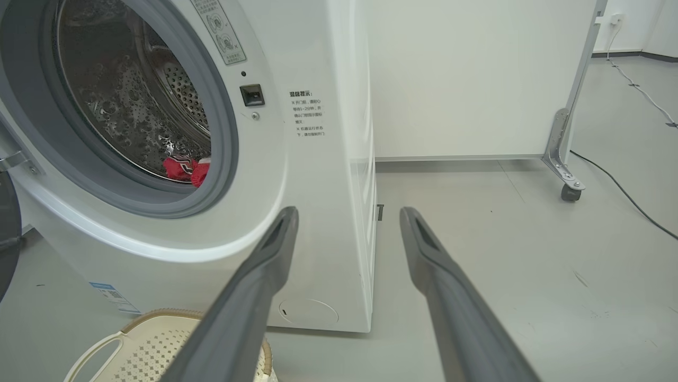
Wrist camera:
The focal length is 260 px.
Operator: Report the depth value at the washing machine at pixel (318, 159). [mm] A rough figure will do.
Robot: 281
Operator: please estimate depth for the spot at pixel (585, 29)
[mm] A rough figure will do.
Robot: 611
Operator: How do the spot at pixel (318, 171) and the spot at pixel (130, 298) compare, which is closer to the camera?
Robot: spot at pixel (318, 171)
